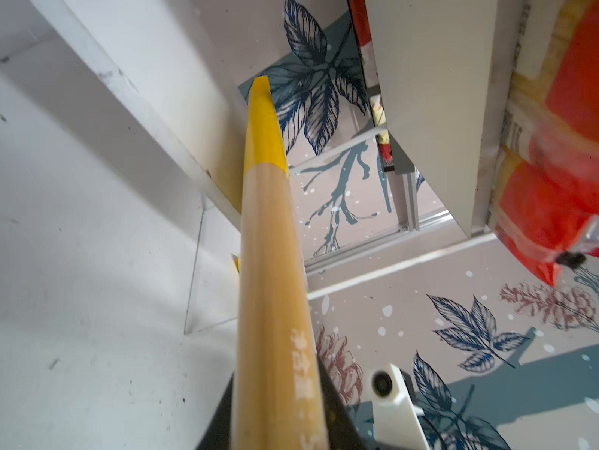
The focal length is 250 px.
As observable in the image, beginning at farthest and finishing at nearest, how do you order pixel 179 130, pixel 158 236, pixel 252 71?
pixel 252 71
pixel 158 236
pixel 179 130

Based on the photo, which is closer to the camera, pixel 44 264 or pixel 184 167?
pixel 184 167

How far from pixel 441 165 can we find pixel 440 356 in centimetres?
64.4

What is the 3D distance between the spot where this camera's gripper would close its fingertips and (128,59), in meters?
0.146

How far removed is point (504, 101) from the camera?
0.498ft

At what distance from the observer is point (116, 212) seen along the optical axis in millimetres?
264

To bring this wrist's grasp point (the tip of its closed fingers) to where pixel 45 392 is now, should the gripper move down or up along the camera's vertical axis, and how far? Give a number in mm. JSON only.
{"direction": "down", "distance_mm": 60}

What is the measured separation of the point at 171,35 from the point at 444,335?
2.769 feet

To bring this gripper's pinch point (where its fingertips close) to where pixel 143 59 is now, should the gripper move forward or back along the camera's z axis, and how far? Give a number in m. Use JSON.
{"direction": "forward", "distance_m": 0.031}

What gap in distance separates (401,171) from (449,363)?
501 millimetres

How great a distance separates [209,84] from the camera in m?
0.210

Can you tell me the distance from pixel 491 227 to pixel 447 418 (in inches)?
24.87

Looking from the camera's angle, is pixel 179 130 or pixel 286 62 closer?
pixel 179 130

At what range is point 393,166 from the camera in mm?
538

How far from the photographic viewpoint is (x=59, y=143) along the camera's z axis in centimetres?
22.8

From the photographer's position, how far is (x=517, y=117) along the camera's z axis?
0.147 metres

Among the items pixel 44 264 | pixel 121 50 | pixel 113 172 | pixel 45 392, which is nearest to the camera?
pixel 121 50

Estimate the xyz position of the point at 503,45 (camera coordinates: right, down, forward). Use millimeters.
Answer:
(99, -82, 131)

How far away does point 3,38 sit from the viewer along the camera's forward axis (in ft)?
0.683

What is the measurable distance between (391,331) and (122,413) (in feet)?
2.399

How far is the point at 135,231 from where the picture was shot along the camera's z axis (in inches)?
11.05

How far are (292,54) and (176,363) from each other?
0.513 m

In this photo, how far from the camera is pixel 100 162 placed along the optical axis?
0.266 metres

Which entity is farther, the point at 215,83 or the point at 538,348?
the point at 538,348

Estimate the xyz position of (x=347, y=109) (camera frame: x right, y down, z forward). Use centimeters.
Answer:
(10.9, -25.1, 59.0)

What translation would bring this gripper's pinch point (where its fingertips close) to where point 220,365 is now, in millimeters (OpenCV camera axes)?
(-102, 131, 249)

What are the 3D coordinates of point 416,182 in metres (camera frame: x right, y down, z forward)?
(0.345, -0.121, 0.787)
